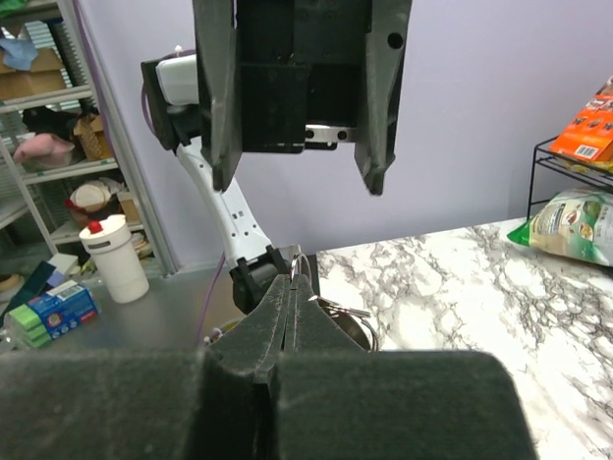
Query: how far away is the spot at pixel 129,253 from the camera in this shot
Report lengths in inches. Number only.
Result: 30.4
Query: how far away is the spot at pixel 226,18 from the camera in this shot
Report lengths in inches. Number only.
Result: 7.2
Query: how far away is the spot at pixel 286,207 from the camera in this shot
Report lengths in inches. Number only.
Result: 33.4
Query: how far away is the spot at pixel 511,96 from the camera in this shot
Report lengths in inches. Number only.
Result: 29.8
Query: how far away is the spot at pixel 2,260 from the camera in this shot
Report lengths in inches. Number only.
Result: 101.0
